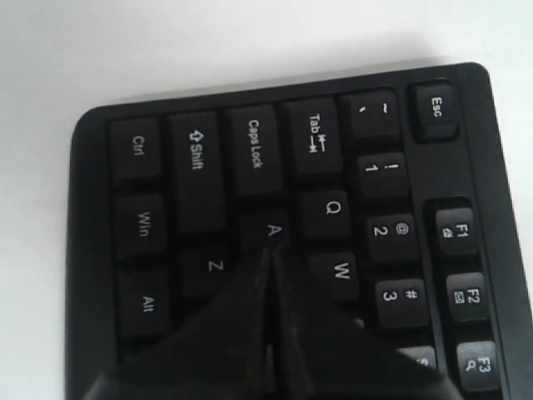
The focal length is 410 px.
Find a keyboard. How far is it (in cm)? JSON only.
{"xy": [372, 174], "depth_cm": 12.7}
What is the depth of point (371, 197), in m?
0.13
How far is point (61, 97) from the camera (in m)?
0.15
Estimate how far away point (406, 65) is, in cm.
15.1
